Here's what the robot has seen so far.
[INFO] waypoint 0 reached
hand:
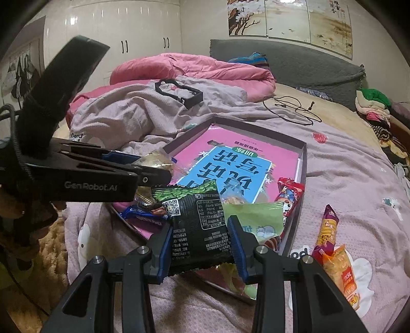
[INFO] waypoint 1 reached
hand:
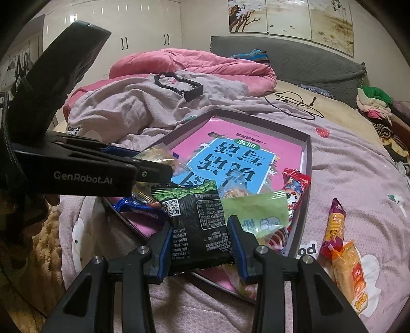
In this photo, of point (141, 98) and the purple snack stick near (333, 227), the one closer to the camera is the purple snack stick near (333, 227).
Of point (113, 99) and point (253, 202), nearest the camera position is point (253, 202).
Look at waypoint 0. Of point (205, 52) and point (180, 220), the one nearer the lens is point (180, 220).
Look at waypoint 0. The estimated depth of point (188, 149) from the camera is 302 millimetres.
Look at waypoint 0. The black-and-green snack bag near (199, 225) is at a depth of 99 millimetres.
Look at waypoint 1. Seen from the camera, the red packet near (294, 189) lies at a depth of 147 millimetres.
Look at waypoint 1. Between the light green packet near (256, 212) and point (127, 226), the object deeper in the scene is point (127, 226).
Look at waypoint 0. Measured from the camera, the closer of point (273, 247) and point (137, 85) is point (273, 247).
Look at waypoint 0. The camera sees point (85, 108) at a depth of 279 millimetres.
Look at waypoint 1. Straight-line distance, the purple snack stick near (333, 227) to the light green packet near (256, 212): 102 millimetres.
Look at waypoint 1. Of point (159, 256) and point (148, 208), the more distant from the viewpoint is point (148, 208).
